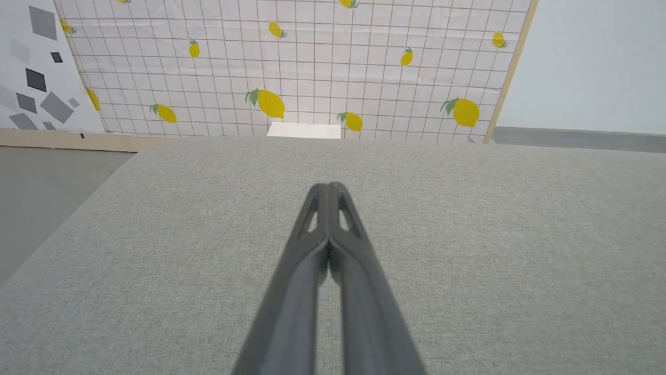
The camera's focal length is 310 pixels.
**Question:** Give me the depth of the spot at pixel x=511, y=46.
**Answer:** 32.5in

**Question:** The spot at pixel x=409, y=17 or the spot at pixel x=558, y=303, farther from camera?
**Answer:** The spot at pixel x=409, y=17

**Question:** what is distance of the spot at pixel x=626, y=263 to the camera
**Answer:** 10.9in

